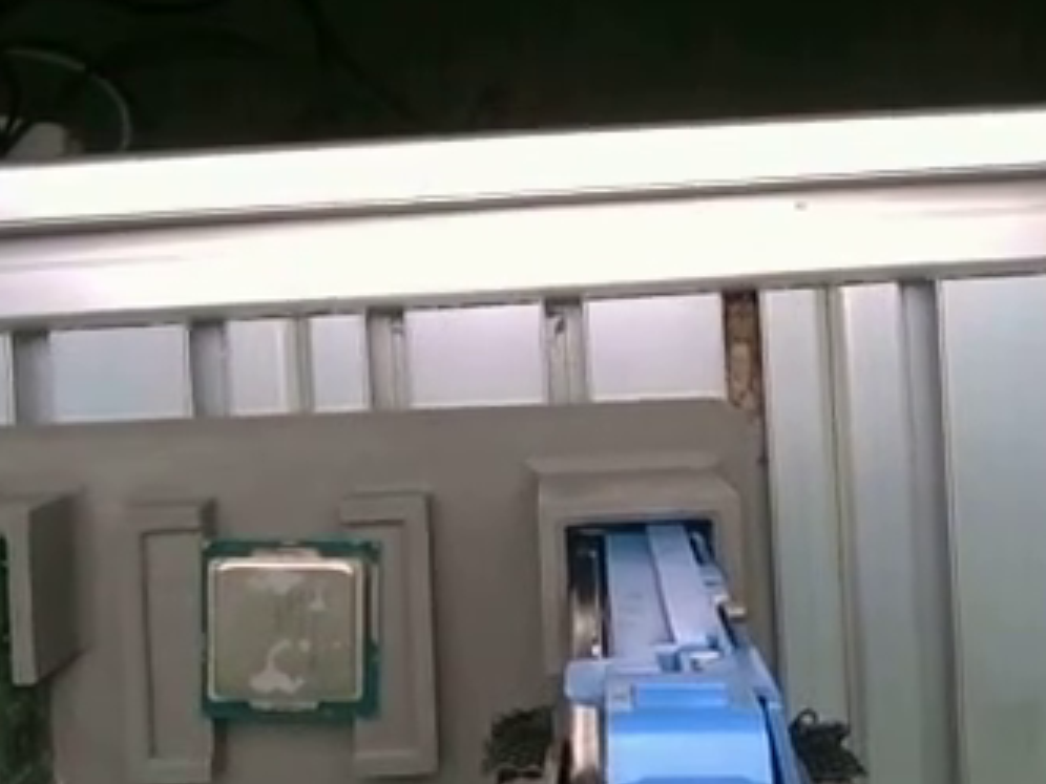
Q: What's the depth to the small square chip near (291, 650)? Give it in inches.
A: 10.2
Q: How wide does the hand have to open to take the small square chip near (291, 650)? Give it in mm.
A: 35
